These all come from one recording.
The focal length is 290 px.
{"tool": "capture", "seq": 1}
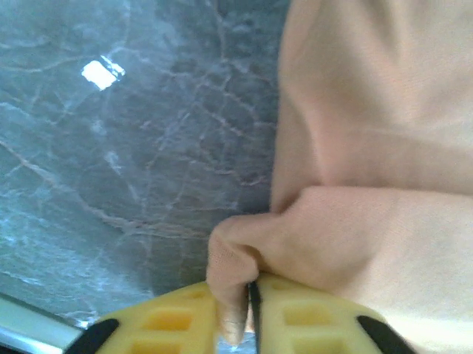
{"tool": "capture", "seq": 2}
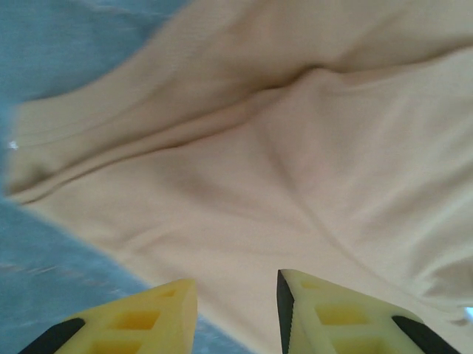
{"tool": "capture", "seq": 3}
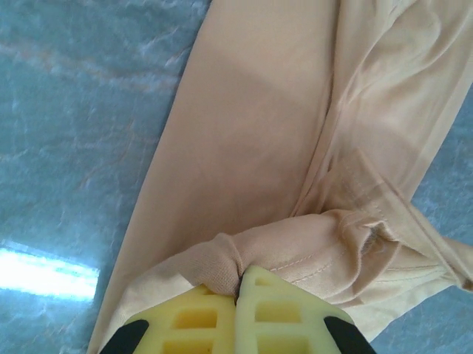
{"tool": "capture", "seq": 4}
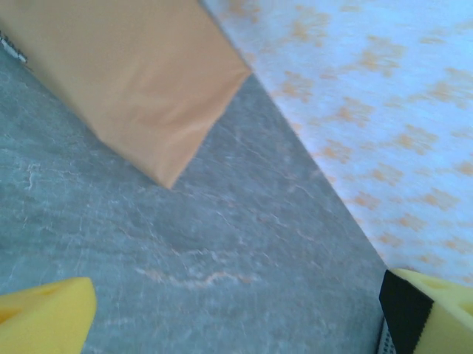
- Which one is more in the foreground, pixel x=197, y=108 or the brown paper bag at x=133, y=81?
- The brown paper bag at x=133, y=81
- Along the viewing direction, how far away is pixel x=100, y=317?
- About 275 mm
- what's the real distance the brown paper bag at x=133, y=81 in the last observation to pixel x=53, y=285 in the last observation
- About 237 mm
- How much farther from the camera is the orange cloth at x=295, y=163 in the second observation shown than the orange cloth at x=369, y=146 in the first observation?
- 62 mm
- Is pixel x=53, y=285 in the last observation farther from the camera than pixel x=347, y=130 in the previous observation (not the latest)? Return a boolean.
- False
